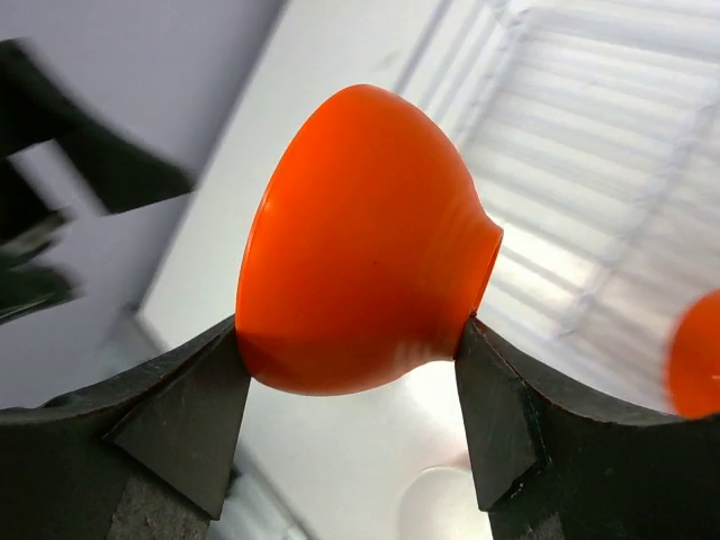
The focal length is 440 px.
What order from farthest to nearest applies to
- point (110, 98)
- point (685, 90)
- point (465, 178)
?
point (110, 98) → point (685, 90) → point (465, 178)

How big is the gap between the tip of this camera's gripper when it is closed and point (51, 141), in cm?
21.0

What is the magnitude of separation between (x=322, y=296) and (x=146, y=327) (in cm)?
72.0

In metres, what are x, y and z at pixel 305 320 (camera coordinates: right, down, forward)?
(-0.017, 0.014, 0.116)

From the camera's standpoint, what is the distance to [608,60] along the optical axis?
1.346 feet

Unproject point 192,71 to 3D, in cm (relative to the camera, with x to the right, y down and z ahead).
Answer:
(-27.5, -30.6, 68.4)

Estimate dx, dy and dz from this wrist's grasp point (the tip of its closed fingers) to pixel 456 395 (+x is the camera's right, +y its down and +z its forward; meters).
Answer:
(0.091, 0.107, 0.283)

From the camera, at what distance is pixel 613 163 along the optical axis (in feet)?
1.287

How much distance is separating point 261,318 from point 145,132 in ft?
2.238

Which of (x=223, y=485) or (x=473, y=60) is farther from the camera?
(x=473, y=60)

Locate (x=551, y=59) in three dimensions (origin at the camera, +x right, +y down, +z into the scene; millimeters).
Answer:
(183, -209, 440)

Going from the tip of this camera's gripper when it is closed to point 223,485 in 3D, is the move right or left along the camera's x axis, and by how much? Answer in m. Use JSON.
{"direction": "left", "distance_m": 0.035}

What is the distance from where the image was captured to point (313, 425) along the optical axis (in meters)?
0.516

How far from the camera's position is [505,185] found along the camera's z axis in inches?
17.44

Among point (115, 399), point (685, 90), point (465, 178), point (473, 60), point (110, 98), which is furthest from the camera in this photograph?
point (110, 98)

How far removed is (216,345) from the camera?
115 millimetres

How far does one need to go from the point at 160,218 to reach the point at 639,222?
0.707 metres

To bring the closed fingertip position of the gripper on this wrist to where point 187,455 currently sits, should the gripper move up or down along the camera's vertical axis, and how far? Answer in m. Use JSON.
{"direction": "down", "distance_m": 0.023}

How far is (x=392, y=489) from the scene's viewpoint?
0.450 meters

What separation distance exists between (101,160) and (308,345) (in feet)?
0.637

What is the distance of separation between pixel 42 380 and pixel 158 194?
703 millimetres

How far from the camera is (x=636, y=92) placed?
39.3 cm

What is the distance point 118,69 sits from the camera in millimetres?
613

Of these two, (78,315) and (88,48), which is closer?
(88,48)

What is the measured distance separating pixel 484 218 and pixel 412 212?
0.110 ft

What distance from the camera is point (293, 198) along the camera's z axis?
0.361 ft

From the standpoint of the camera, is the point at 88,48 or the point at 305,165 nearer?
the point at 305,165
